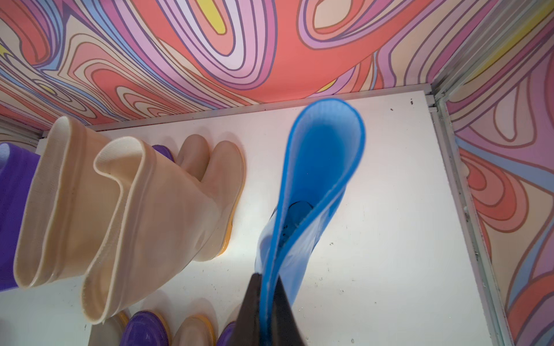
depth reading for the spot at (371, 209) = 38.8 centimetres.
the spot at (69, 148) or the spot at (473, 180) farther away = The spot at (473, 180).
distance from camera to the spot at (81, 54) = 39.9 centimetres.
